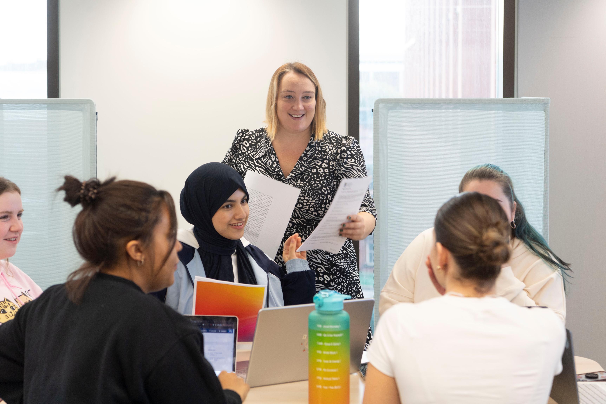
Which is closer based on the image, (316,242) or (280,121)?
(316,242)

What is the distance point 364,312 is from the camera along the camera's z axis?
1.30 meters

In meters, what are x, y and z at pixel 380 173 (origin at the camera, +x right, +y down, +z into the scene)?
(0.40, -0.15, 2.54)

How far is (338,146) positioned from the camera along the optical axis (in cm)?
223

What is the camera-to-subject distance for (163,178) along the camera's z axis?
3279 millimetres

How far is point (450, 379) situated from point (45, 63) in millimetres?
3340

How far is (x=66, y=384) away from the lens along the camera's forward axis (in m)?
0.87

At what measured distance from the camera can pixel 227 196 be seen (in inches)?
70.9

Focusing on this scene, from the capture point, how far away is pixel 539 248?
1.70 m

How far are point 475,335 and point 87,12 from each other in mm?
3229

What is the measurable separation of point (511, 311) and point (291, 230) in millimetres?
1359

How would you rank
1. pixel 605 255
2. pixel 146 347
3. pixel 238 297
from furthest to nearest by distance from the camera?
pixel 605 255 → pixel 238 297 → pixel 146 347

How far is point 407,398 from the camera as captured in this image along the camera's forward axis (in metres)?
0.94

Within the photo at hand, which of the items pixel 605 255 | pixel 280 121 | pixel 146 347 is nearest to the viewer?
pixel 146 347

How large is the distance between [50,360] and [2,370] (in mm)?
214

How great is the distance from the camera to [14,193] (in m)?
1.90

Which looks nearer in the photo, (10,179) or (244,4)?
(10,179)

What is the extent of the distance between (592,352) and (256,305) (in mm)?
2713

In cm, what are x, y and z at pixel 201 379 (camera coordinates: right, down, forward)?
(-18, 32, 89)

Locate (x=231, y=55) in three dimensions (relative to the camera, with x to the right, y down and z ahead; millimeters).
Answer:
(-470, -960, 3250)

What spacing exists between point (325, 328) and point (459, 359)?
0.99 ft

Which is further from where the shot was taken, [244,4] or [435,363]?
[244,4]

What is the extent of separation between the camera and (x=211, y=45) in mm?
3246
